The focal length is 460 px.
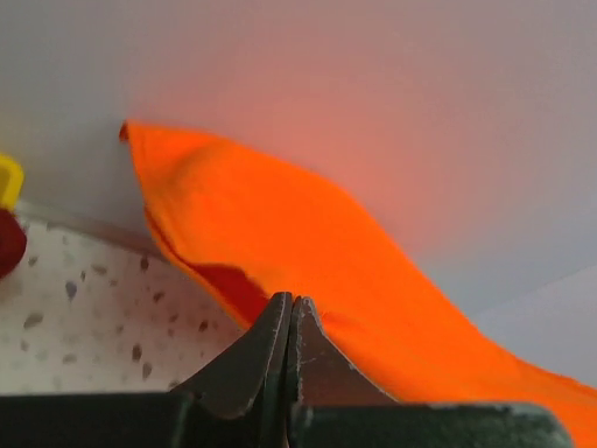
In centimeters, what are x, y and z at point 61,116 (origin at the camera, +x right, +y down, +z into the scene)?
(-23.1, -10.5, 45.2)

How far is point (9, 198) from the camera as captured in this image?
45.2cm

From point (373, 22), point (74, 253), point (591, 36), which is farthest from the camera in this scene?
point (74, 253)

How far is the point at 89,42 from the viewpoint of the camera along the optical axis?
0.391 metres

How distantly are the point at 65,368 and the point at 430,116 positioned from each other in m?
0.472

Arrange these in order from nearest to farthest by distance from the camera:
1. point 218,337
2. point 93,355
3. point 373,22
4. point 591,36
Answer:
point 373,22, point 591,36, point 93,355, point 218,337

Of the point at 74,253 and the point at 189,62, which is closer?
the point at 189,62

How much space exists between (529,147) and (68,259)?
22.73 inches

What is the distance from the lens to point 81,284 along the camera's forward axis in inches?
20.75

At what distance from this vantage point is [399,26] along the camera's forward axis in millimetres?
405

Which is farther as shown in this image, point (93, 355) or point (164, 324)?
point (164, 324)

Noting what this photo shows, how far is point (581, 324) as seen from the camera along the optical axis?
890 millimetres

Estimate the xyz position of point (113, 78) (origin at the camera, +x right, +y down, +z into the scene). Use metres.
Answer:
(-0.169, -0.133, 0.422)

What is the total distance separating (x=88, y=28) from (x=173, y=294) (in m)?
0.343

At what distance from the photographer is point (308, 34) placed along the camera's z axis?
1.325 feet

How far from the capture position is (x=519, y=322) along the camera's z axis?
979 millimetres

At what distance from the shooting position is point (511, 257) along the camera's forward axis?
822 millimetres

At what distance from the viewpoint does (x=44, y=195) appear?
53.6 centimetres

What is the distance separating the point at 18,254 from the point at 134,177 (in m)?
0.154

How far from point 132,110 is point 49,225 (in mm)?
186

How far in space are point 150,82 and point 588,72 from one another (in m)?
0.451

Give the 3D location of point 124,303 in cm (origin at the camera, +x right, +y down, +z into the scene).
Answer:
(-20.9, 9.6, 55.4)

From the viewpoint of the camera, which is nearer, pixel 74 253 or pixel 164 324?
pixel 74 253
